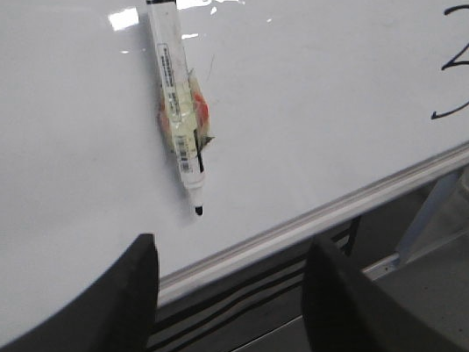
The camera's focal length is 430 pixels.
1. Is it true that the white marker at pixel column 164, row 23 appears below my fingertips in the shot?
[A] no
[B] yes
A
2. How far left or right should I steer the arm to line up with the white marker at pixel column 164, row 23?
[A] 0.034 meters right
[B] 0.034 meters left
B
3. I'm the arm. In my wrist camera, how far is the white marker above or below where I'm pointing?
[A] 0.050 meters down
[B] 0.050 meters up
B
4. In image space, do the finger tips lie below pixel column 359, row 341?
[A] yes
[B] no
B
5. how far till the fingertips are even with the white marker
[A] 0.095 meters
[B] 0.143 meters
B
